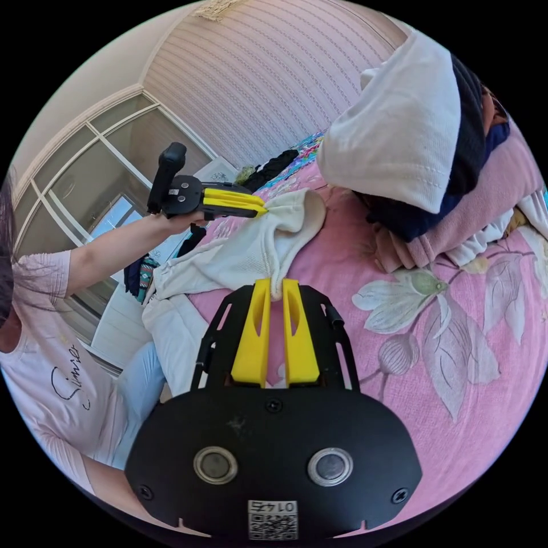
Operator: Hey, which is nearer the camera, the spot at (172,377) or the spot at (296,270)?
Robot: The spot at (296,270)
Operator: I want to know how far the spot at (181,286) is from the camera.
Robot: 55.9cm
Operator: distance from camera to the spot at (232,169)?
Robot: 187.6cm
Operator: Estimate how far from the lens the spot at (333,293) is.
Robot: 18.1cm
